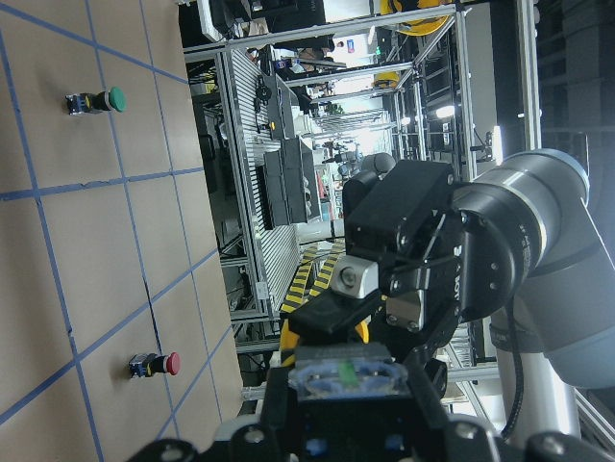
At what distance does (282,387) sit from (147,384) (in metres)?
0.789

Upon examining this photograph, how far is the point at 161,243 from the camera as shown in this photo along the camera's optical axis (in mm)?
955

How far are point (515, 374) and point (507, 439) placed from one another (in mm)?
70

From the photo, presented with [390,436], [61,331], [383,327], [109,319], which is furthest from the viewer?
[109,319]

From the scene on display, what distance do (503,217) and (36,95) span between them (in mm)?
635

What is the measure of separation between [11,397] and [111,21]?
2.230 feet

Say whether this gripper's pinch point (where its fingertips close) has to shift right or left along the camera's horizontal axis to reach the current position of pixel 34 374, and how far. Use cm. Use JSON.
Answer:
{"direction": "left", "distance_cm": 35.9}

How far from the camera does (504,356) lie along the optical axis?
448 mm

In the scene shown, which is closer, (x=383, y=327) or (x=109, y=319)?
(x=383, y=327)

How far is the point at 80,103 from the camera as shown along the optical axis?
0.688 meters

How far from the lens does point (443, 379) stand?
9.57 inches

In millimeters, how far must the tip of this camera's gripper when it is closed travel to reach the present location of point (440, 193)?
107

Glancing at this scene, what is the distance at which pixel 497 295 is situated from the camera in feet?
0.816

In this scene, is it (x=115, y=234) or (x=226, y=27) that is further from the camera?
(x=226, y=27)

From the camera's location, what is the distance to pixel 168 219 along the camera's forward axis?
1002 millimetres

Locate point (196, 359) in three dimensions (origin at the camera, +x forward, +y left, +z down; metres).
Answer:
(1.072, 0.278, 0.311)

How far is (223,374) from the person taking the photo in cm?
124.9

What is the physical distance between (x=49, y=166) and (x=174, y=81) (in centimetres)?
57.7

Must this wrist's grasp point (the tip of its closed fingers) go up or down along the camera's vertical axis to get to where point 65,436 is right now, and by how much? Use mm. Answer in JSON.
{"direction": "down", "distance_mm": 220}

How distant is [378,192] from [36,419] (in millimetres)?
563

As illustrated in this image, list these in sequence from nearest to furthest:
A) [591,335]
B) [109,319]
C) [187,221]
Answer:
[591,335] < [109,319] < [187,221]

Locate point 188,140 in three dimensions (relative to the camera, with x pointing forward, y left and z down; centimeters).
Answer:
(118.3, 32.7, -24.0)

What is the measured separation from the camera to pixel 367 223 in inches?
7.57

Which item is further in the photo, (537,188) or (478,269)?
(537,188)

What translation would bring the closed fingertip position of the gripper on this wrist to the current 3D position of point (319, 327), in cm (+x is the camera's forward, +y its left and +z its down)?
(0.5, 0.9, -2.2)

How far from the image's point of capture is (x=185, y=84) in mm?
1213

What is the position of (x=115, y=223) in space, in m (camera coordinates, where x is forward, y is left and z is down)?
(0.784, 0.346, -0.011)
